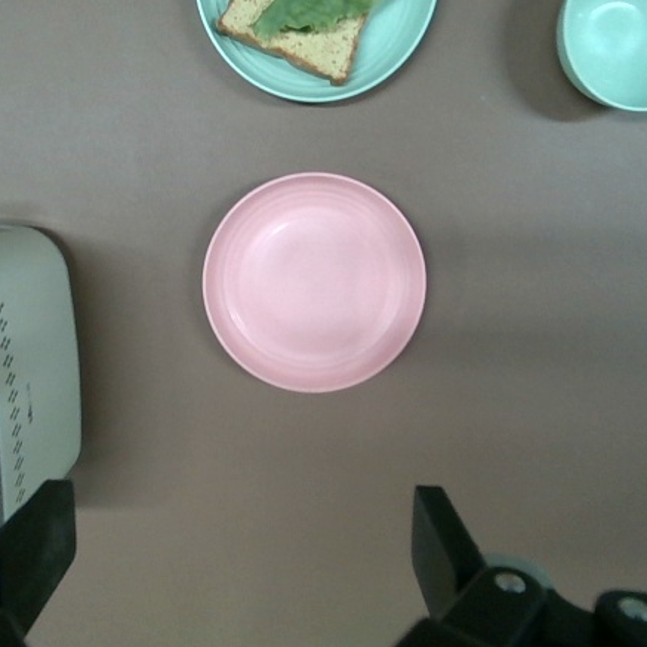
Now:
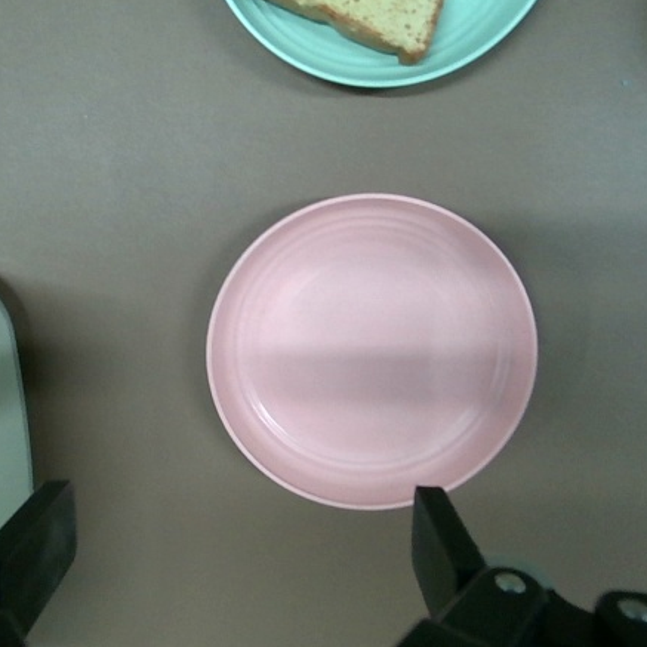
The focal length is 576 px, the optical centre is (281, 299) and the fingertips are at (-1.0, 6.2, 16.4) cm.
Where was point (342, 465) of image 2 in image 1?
[297, 364]
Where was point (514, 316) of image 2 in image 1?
[411, 260]
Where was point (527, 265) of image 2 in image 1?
[420, 224]
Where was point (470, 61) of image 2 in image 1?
[378, 83]
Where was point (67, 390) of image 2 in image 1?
[105, 314]
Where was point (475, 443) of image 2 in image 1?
[386, 347]
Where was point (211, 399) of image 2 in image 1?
[207, 317]
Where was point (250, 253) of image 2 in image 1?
[231, 214]
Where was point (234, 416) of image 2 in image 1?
[223, 329]
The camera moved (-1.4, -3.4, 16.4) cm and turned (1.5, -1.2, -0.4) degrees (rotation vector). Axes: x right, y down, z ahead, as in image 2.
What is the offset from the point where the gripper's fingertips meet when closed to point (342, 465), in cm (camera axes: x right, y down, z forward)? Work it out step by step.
Match in image 1: (297, 364)
Lens distortion: small
Without the rotation = (297, 364) rotated by (-1.5, 1.2, 0.4) degrees = (309, 380)
Parallax in y = 380 - 465 = -85 px
Pixels from centre = 380 - 299 = 81 px
Depth = (focal length × move down - pixels from centre × move ahead) / parallax = (576 × (-3.4) - 81 × 16.4) / (-85) = (-1958.4 - 1328.4) / (-85) = -3286.8 / (-85) = 38.7 cm
Right of the camera = (x - centre x) × depth / focal length = (342 - 281) × 38.7 / 576 = 4.1 cm
Down from the camera = (y - centre y) × depth / focal length = (465 - 299) × 38.7 / 576 = 11.2 cm
From the fingertips = (right, down, depth) - fingertips = (4.1, 11.2, 38.7) - (-1.0, 6.2, 16.4) = (5.1, 5.0, 22.3) cm
Would closing now pinch that exact spot? no
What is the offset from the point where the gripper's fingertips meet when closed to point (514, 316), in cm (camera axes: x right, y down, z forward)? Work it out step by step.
Match in image 1: (411, 260)
Lens distortion: small
Without the rotation = (411, 260) rotated by (-1.5, 1.2, 0.4) degrees = (424, 276)
Parallax in x = 424 - 514 = -90 px
Pixels from centre = 424 - 281 = 143 px
Depth = (focal length × move right - pixels from centre × move ahead) / parallax = (576 × (-1.4) - 143 × 16.4) / (-90) = (-806.4 - 2345.2) / (-90) = -3151.6 / (-90) = 35.0 cm
Right of the camera = (x - centre x) × depth / focal length = (514 - 281) × 35.0 / 576 = 14.2 cm
Down from the camera = (y - centre y) × depth / focal length = (316 - 299) × 35.0 / 576 = 1.0 cm
From the fingertips = (right, down, depth) - fingertips = (14.2, 1.0, 35.0) - (-1.0, 6.2, 16.4) = (15.2, -5.2, 18.6) cm
Would closing now pinch that exact spot? no
